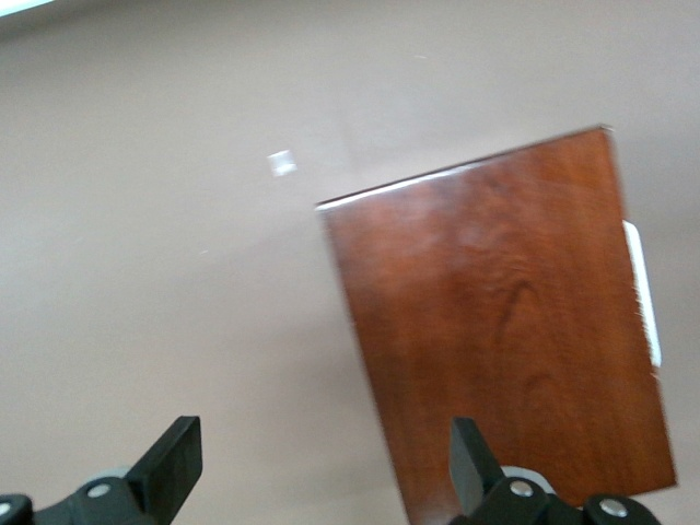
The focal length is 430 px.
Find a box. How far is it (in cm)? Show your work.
Pixel: (503, 317)
Edge pixels: (366, 366), (640, 305)
Apparent span = √((640 − 366)² + (366 − 305)²) = 281 px
Actual span ≈ 25.0 cm
Depth = focal length × actual span ÷ apparent span = 430 × 25.0 ÷ 281 = 38.3 cm
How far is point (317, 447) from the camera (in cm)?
62.1
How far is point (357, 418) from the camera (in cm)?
61.4
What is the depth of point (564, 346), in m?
0.379
